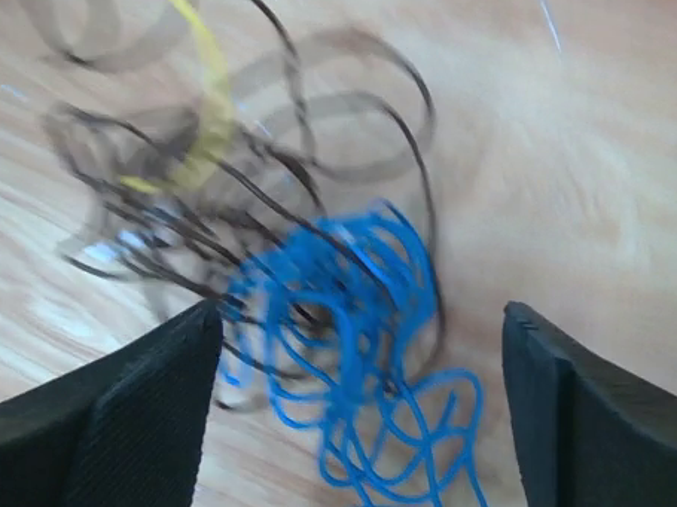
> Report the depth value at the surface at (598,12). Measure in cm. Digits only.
21.2
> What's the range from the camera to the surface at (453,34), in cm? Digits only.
21.9
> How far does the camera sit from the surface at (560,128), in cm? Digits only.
20.8
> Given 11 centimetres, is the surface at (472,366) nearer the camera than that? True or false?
False.
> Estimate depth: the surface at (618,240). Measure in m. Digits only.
0.199
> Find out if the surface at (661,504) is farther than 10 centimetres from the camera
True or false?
False.
